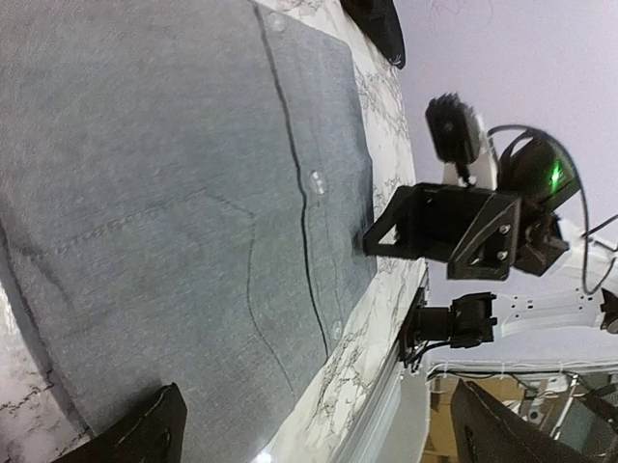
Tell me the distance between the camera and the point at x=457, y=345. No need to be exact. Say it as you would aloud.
fifty centimetres
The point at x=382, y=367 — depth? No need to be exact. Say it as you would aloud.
thirty-eight centimetres
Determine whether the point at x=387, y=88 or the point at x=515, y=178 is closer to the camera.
the point at x=515, y=178
